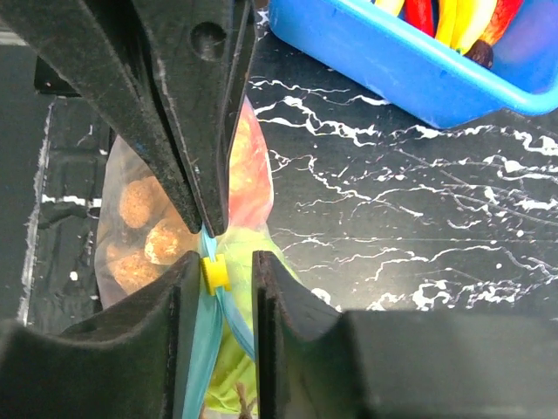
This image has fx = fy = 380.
Estimate depth: the yellow slider @ (214,273). [inches] Answer in a sentence.
The yellow slider @ (214,273) has a depth from the camera of 5 in.
i need the depth for the teal zipper @ (201,345)
[inches] Answer in a sentence.
The camera sees the teal zipper @ (201,345) at a depth of 5 in.
What is the depth value of the spot at (520,27)? [inches] Answer in a sentence.
From the lens, the spot at (520,27) is about 18 in away.
depth check: the spot at (430,80) beyond the spot at (341,163)?
No
